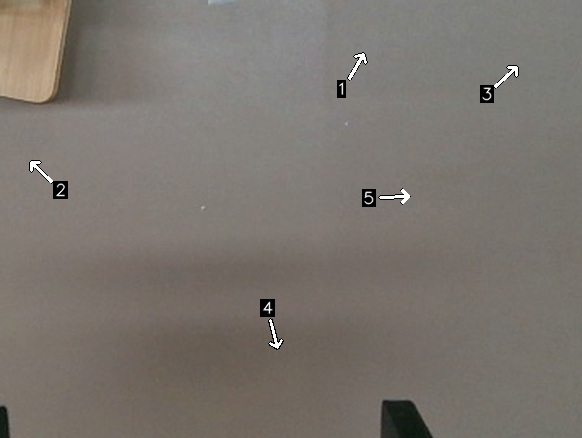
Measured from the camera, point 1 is 54.6 cm away.
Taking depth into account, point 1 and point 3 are 13.4 cm apart.
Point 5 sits 56.8 cm from the camera.
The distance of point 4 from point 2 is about 27.7 cm.
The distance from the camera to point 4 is 58.2 cm.
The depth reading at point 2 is 54.2 cm.
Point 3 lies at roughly 55.6 cm from the camera.
